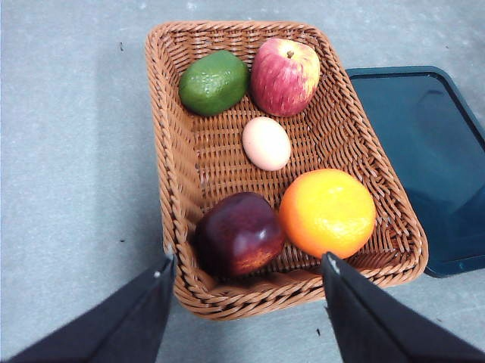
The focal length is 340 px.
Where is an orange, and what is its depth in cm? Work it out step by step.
Pixel: (327, 209)
Edge pixels: (294, 180), (361, 247)
Size in pixels = √((361 − 294)² + (247 − 180)²) = 95 px
Real size ≈ 7.4 cm
Distance = focal length × real size / size in pixels = 340 × 7.4 / 95 = 26.5 cm
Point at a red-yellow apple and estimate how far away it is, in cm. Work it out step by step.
Pixel: (285, 73)
Edge pixels: (275, 114), (293, 41)
Size in pixels = √((293 − 275)² + (114 − 41)²) = 75 px
Real size ≈ 7.5 cm
Distance = focal length × real size / size in pixels = 340 × 7.5 / 75 = 34.0 cm
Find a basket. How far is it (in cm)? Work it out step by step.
Pixel: (204, 166)
Edge pixels: (159, 180), (374, 133)
Size in pixels = √((374 − 159)² + (180 − 133)²) = 220 px
Real size ≈ 19.7 cm
Distance = focal length × real size / size in pixels = 340 × 19.7 / 220 = 30.4 cm
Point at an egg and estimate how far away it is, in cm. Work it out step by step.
Pixel: (267, 145)
Edge pixels: (254, 119), (279, 169)
Size in pixels = √((279 − 254)² + (169 − 119)²) = 56 px
Real size ≈ 5.5 cm
Distance = focal length × real size / size in pixels = 340 × 5.5 / 56 = 33.4 cm
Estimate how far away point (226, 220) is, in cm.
24.8
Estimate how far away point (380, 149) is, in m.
0.31
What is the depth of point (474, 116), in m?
0.44
